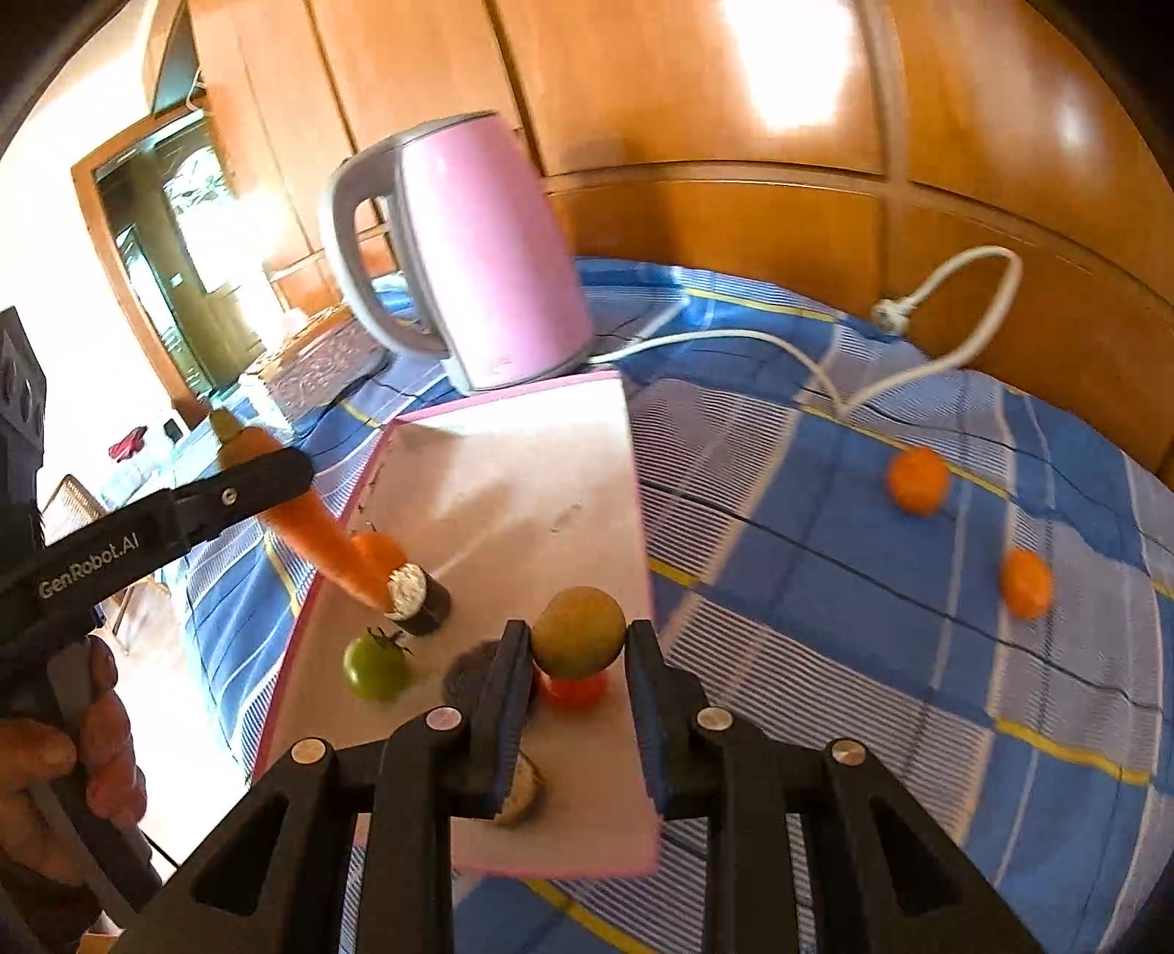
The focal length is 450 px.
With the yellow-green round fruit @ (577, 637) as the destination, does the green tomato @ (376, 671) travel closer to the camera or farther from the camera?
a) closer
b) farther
a) closer
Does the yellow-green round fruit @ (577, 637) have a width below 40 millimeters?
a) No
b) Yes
b) Yes
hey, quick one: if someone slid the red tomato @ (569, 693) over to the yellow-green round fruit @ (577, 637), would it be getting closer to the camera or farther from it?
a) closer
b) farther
a) closer
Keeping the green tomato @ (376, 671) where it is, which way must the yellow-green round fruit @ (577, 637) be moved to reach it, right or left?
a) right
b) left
b) left
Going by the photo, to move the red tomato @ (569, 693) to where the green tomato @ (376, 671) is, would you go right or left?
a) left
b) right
a) left
